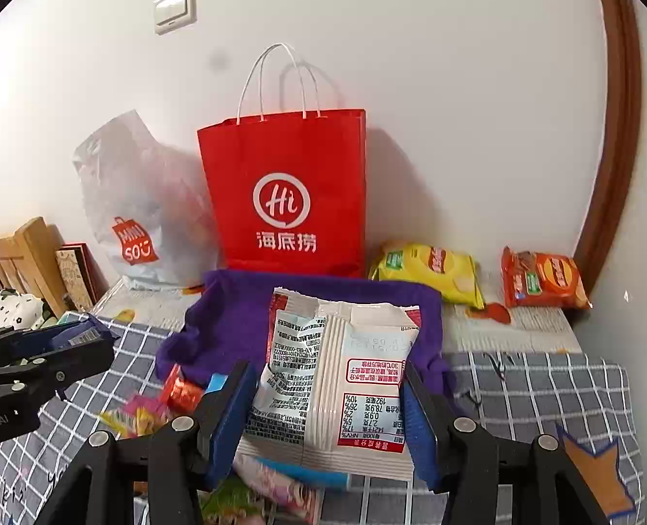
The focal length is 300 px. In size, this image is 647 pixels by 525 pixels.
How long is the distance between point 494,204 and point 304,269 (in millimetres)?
353

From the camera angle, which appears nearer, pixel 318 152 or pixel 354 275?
pixel 318 152

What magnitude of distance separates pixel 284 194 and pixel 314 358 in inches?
12.88

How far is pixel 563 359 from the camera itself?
1.029 ft

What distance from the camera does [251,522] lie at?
0.536 feet

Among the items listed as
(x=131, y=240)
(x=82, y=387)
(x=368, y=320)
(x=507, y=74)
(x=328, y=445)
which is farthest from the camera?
(x=131, y=240)

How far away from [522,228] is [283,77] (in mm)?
496

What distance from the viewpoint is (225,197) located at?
42.2cm

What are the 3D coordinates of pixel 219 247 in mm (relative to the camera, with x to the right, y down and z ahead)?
(-184, -28, 510)

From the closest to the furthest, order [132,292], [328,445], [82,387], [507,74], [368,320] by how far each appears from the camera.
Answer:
[328,445] < [368,320] < [82,387] < [507,74] < [132,292]

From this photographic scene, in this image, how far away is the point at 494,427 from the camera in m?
0.255

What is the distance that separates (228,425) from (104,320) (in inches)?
18.91

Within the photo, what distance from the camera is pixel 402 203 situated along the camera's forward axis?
497mm

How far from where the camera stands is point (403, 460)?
0.281 feet

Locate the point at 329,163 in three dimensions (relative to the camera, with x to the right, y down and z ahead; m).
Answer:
(0.007, -0.126, 0.365)

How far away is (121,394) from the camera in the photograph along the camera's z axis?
0.994ft

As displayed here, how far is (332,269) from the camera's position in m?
0.452

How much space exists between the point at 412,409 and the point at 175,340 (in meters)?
0.347

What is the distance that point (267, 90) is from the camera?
0.423 metres

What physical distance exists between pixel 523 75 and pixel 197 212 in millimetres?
595

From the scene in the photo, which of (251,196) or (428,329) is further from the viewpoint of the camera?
(251,196)

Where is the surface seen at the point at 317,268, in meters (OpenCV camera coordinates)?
(-0.010, 0.009, 0.457)

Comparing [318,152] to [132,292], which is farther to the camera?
[132,292]
